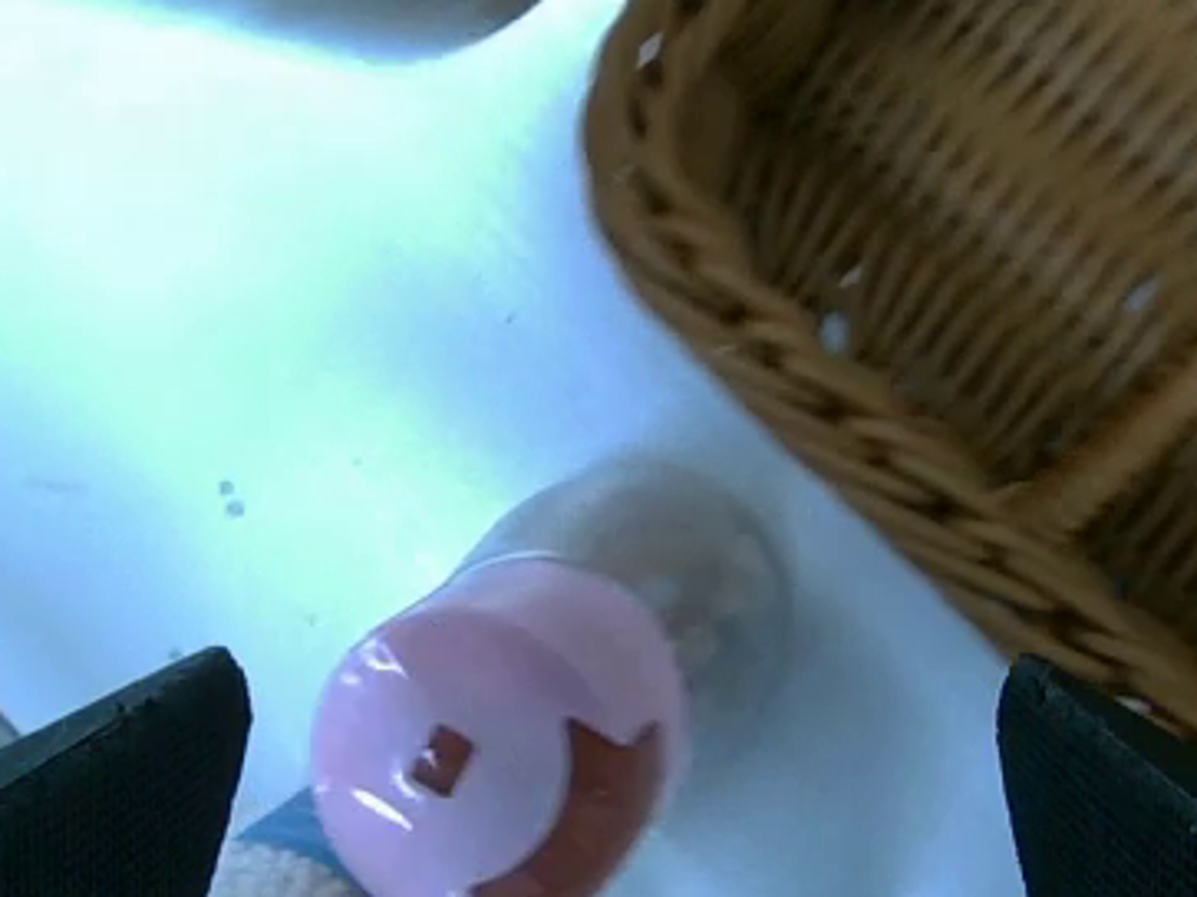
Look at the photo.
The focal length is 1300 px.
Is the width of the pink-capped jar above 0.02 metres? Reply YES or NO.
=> YES
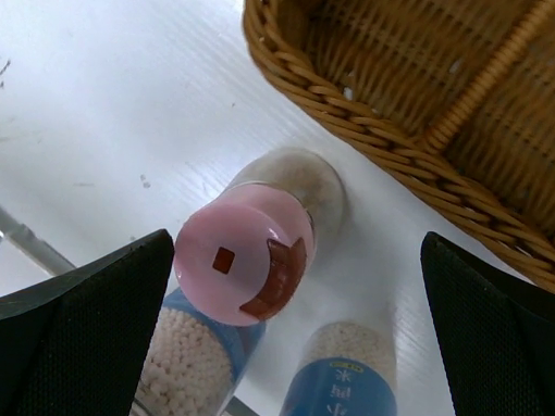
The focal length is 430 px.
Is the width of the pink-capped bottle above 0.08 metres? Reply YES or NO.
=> NO
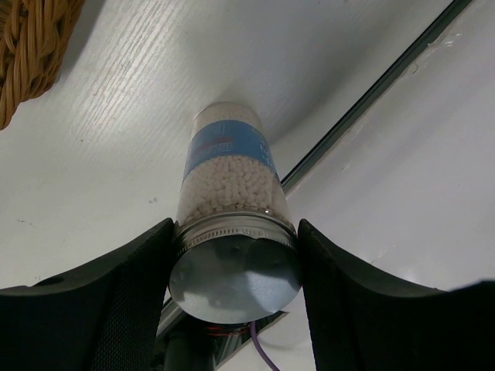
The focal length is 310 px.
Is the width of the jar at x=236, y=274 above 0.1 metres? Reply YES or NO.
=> NO
